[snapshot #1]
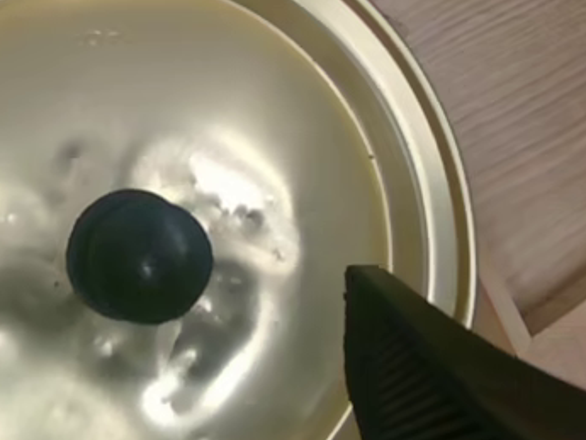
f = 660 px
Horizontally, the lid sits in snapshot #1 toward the left.
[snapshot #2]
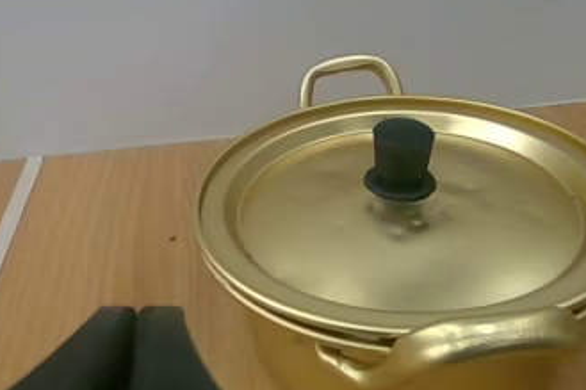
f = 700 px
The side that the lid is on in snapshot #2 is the right.
